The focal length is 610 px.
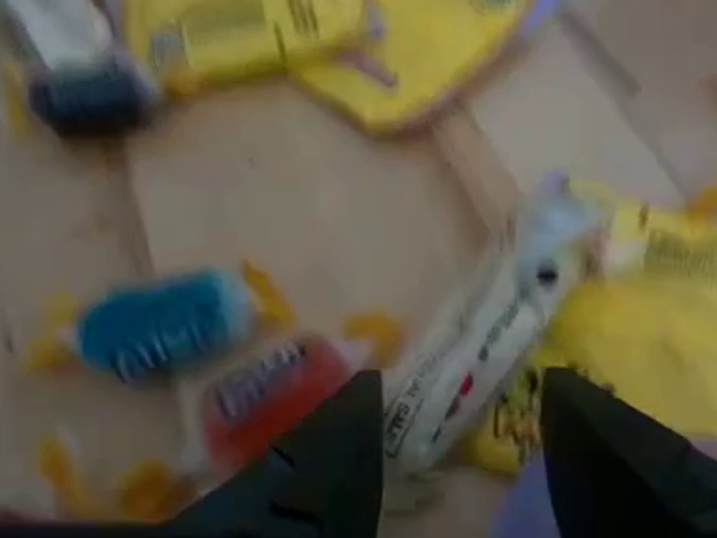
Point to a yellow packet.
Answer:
[706, 353]

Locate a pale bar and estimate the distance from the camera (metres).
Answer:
(483, 346), 0.118 metres

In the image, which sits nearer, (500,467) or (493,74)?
(500,467)

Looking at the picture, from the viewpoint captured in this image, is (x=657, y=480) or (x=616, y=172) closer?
(x=657, y=480)

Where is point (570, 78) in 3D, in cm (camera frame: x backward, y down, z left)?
(-18.3, -5.7, -6.4)

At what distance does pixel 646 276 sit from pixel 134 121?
0.432ft

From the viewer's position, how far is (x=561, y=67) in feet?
0.610

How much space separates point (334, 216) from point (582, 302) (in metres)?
0.062

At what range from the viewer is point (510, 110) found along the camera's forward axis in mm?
175

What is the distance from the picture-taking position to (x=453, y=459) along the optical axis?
4.67 inches

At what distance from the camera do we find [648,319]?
124mm

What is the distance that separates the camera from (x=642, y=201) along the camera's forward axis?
157 millimetres

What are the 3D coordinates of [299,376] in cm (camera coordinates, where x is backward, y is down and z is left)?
(-11.9, 2.1, 1.1)

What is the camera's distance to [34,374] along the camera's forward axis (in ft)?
0.423

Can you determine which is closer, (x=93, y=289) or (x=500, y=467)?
(x=500, y=467)

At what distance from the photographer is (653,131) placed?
172 millimetres

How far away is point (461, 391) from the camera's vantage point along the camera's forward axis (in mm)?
115

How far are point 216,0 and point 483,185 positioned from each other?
0.315 ft

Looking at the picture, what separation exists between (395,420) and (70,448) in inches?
2.49
